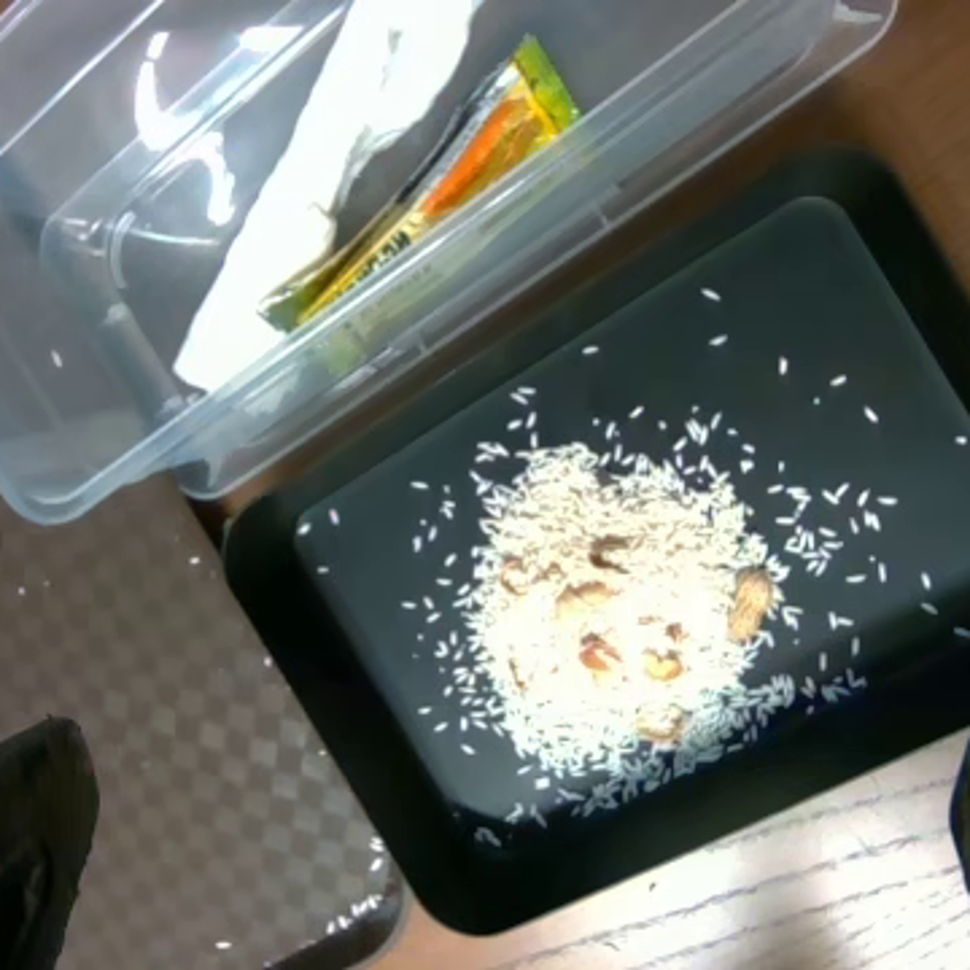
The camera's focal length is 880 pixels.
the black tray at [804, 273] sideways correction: Right by 0.101 m.
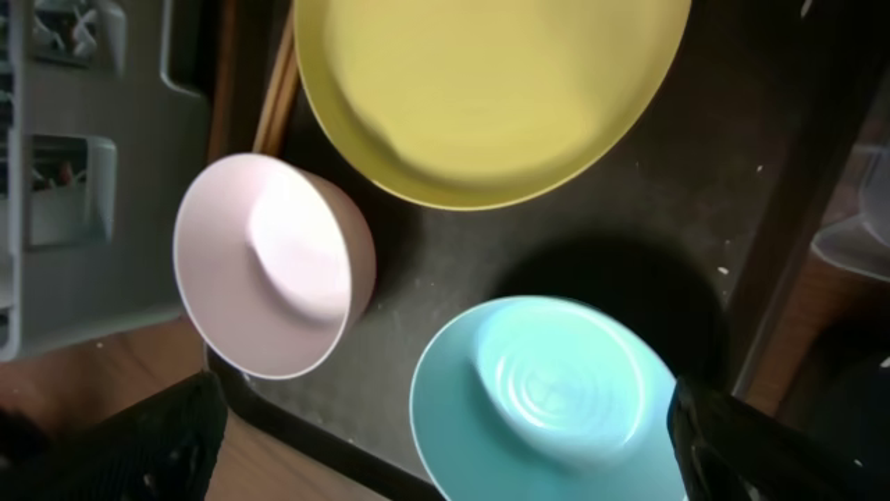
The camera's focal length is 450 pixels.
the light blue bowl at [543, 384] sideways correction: Right by 0.052 m.
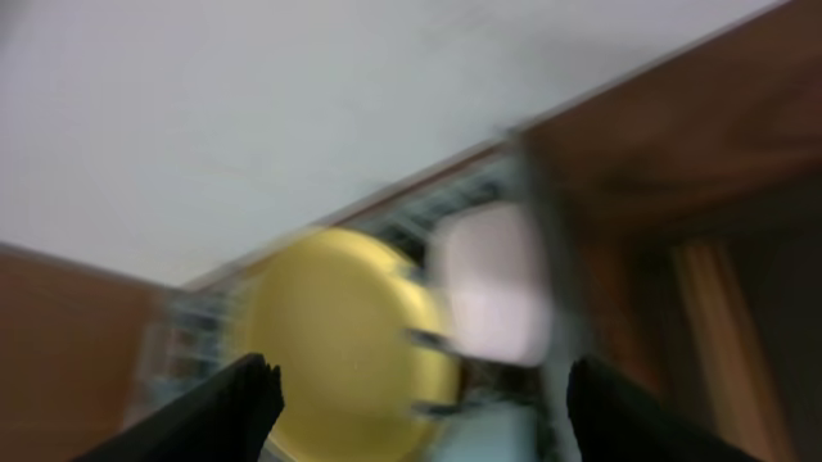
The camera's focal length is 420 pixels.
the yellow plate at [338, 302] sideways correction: Left by 0.061 m.
